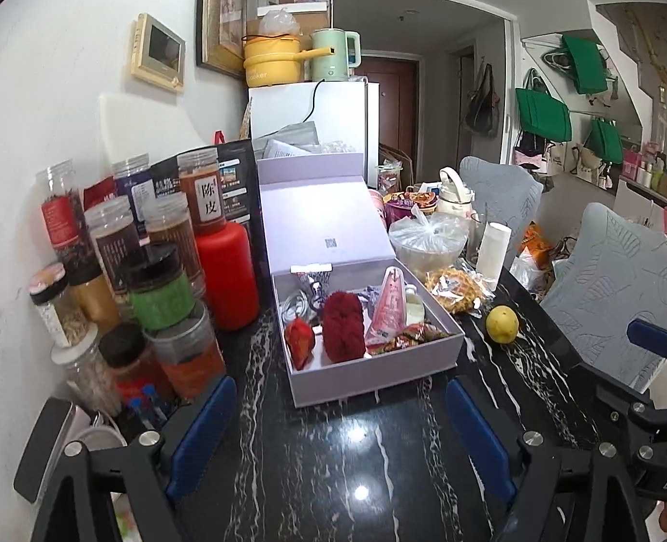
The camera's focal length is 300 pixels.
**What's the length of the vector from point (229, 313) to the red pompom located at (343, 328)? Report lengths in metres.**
0.179 metres

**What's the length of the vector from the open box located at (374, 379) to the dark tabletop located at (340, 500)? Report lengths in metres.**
0.149 metres

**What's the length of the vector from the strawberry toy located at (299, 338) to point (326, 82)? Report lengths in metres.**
1.023 metres

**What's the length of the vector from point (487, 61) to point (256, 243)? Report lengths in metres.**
2.468 metres

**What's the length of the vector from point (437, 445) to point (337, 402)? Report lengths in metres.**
0.128 metres

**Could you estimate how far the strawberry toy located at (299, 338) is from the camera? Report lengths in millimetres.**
363 millimetres

